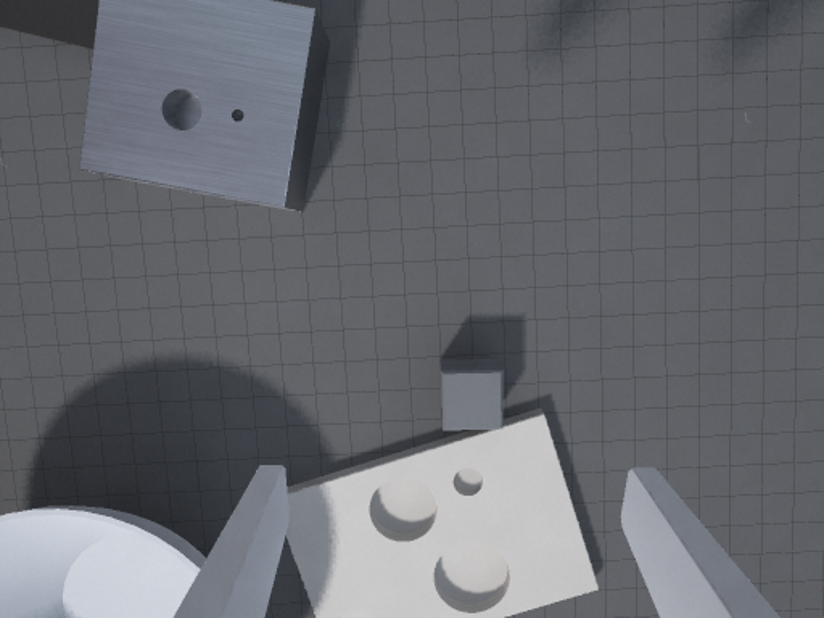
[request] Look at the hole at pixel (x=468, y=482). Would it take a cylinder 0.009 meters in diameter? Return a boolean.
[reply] True
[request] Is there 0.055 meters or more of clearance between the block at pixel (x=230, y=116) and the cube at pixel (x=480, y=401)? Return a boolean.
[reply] True
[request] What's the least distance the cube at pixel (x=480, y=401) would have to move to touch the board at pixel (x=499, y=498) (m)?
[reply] 0.005
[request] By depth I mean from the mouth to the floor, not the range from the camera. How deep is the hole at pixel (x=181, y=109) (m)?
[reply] 0.014
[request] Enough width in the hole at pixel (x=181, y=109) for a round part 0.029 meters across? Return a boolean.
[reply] False
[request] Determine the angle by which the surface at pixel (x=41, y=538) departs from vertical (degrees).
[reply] 37
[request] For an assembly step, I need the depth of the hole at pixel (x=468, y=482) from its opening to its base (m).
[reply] 0.006
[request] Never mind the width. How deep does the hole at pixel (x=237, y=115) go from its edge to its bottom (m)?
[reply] 0.008
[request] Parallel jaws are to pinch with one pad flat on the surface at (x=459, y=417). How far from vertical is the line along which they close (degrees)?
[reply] 0
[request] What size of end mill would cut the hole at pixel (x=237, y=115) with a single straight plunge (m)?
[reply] 0.005
